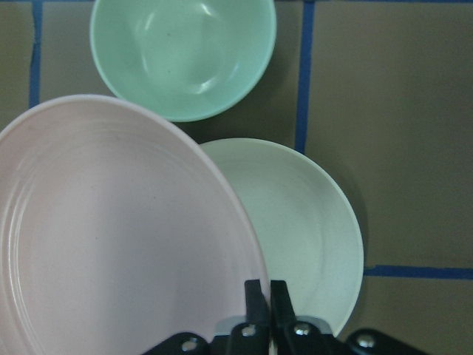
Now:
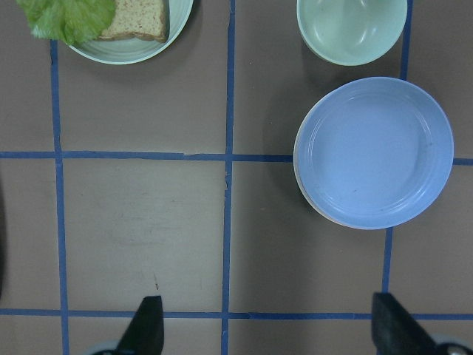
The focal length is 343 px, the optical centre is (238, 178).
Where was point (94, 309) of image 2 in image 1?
out of view
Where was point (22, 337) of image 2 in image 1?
out of view
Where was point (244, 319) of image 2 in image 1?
out of view
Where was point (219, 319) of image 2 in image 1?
out of view
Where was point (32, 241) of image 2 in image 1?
out of view
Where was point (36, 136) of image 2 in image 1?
out of view
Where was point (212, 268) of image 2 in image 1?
out of view
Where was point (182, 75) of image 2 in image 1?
out of view
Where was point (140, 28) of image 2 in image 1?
out of view
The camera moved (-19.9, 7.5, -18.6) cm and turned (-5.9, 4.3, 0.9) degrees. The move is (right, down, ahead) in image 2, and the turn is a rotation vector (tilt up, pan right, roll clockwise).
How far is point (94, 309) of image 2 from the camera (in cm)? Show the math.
Same point in image 1: out of view, so can't triangulate
Depth ≈ 52.0 cm
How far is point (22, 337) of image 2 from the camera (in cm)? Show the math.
Same point in image 1: out of view, so can't triangulate
Depth ≈ 52.4 cm
